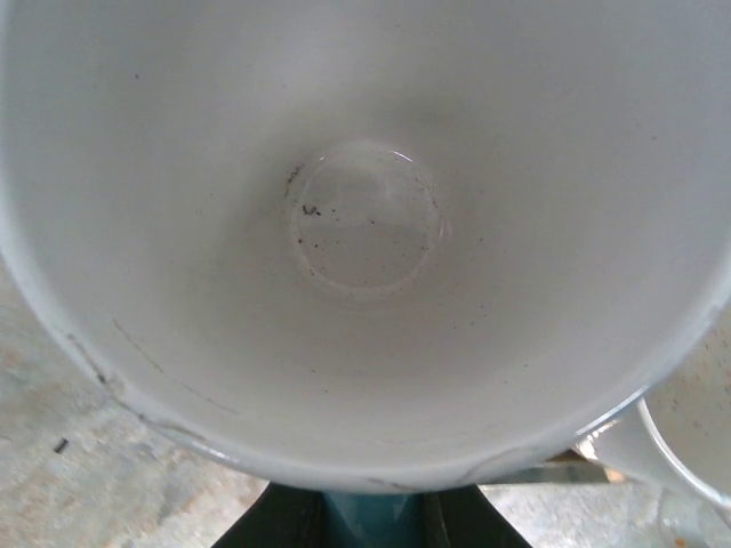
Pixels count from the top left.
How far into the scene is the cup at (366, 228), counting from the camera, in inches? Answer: 5.8 inches
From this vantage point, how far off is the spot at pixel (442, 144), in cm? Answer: 13.0 centimetres
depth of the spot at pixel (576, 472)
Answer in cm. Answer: 22.4 centimetres
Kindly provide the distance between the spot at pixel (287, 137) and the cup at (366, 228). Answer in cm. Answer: 3.8 centimetres
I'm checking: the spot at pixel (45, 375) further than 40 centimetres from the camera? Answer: nope
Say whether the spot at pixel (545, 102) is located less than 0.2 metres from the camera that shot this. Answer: yep
